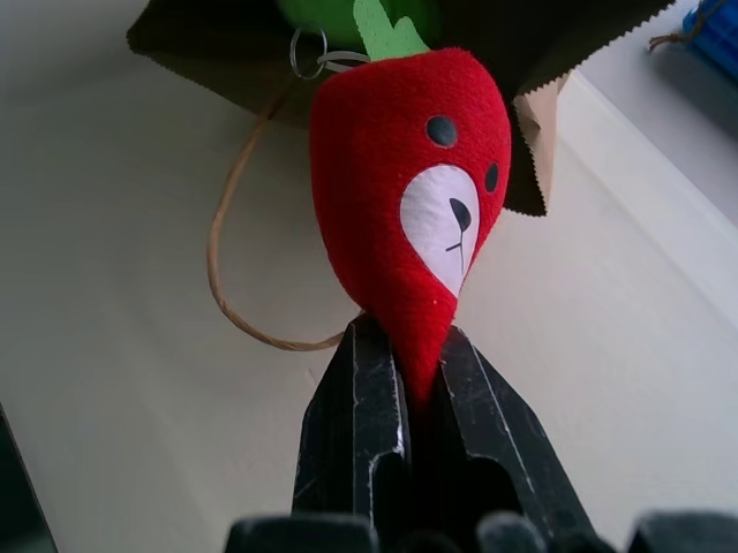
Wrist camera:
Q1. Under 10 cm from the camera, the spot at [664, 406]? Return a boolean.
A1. false

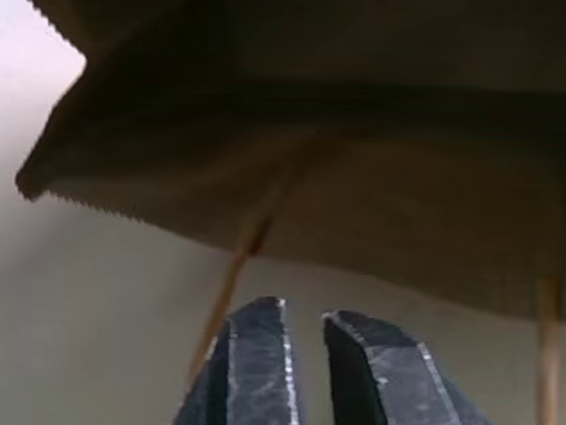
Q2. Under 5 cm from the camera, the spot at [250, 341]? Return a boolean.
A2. false

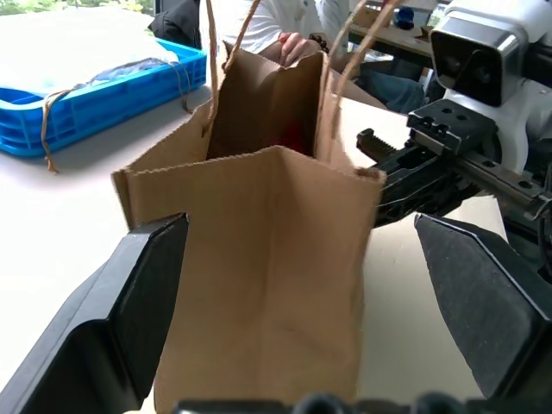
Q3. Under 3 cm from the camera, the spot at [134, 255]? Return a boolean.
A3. false

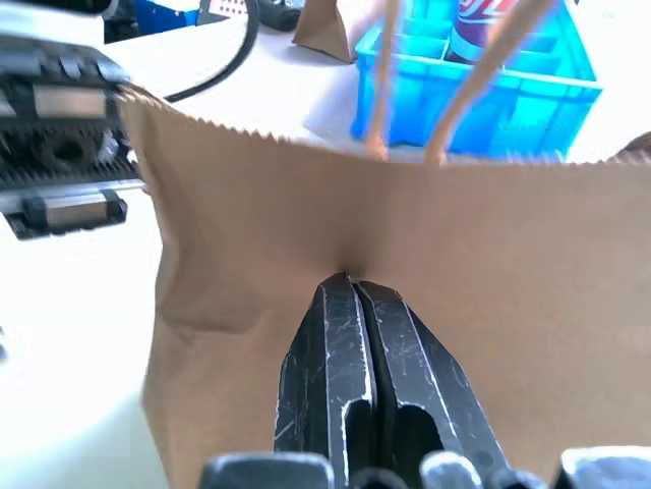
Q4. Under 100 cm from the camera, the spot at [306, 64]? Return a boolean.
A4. true

